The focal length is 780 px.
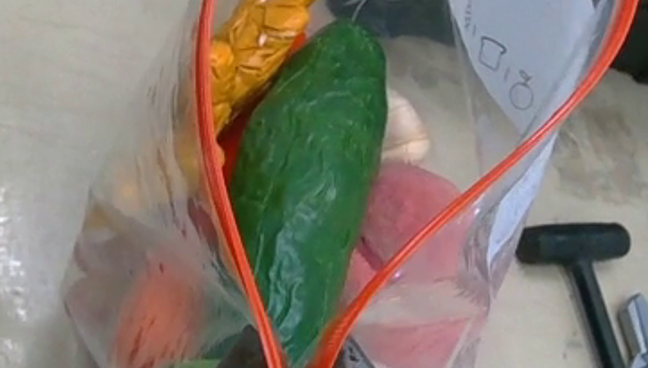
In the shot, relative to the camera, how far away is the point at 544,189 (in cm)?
48.2

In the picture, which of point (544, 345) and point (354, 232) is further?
point (544, 345)

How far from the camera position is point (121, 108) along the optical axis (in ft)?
1.267

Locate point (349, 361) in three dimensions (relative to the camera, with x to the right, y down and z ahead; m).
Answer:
(0.004, 0.026, 0.115)

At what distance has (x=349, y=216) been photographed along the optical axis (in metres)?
0.209

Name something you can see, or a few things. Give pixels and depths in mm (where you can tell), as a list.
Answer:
- green cucumber (311, 157): 212 mm
- zip-top bag (472, 157)

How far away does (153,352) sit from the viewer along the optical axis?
0.194 metres

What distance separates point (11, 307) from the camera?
1.069ft

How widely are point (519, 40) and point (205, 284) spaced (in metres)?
0.124

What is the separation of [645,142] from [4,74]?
0.415 m

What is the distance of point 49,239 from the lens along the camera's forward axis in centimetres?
34.4

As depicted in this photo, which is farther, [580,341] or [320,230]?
[580,341]

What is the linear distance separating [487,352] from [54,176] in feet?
0.772

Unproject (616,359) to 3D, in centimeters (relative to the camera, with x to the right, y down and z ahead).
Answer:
(15.9, 9.5, 42.9)

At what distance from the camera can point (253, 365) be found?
0.114m

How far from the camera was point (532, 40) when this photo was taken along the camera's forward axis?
0.226 metres

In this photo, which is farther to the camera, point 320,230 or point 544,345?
point 544,345

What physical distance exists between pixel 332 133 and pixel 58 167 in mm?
188
